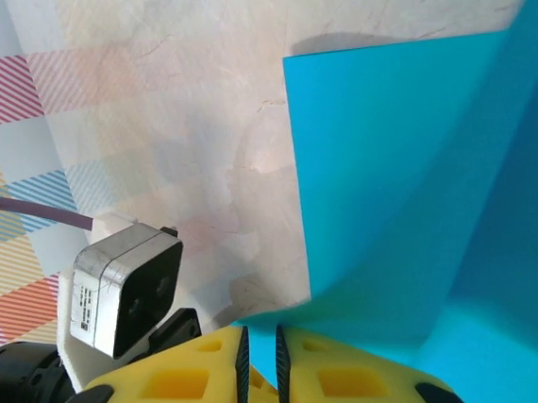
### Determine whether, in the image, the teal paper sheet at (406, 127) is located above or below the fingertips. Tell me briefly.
The teal paper sheet at (406, 127) appears above the fingertips in the image.

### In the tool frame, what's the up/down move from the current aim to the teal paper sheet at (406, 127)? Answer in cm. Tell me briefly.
The teal paper sheet at (406, 127) is 5.2 cm up.

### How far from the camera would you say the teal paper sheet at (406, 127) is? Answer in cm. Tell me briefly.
About 8.2 cm.

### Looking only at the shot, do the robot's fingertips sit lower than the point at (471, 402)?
No.

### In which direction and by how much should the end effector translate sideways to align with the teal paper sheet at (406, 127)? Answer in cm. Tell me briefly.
3.2 cm to the right, more or less.

